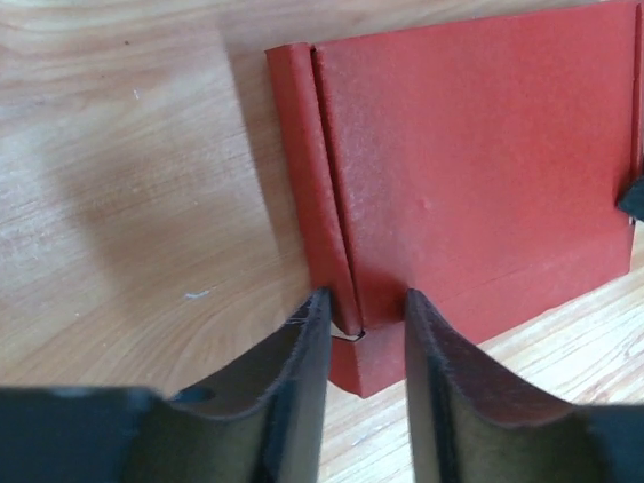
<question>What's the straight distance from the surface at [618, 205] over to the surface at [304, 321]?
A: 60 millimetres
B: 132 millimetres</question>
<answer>B</answer>
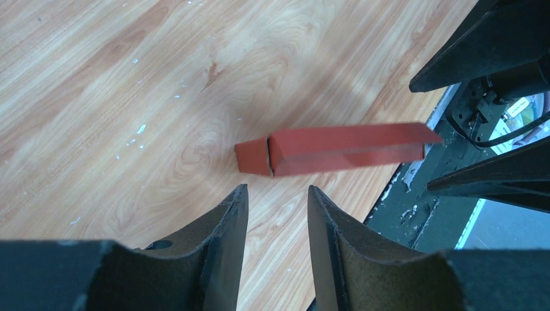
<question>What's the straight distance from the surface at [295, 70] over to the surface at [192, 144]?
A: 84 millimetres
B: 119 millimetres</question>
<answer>B</answer>
